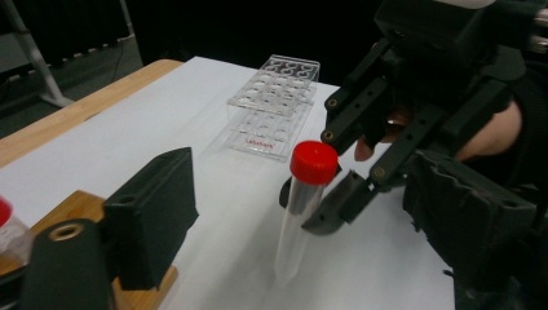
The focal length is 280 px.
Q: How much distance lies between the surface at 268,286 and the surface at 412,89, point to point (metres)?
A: 0.19
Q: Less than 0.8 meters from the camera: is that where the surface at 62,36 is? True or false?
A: false
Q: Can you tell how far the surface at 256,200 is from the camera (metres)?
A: 0.31
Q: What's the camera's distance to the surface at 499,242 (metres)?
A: 0.06
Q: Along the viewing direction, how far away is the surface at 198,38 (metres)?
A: 1.33
